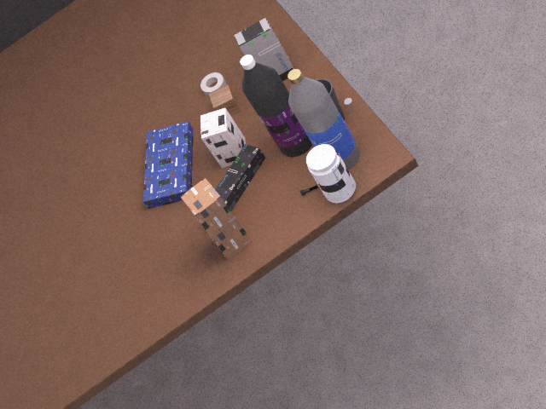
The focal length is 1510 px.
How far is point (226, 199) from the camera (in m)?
3.501
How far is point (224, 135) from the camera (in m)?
3.522
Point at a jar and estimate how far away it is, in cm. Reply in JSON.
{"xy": [330, 173], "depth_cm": 333.0}
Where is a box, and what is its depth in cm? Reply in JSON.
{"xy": [264, 48], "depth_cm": 360.5}
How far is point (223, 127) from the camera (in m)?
3.515
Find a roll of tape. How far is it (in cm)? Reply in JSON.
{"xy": [210, 81], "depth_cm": 378.2}
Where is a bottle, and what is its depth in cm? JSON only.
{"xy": [321, 117], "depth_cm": 331.6}
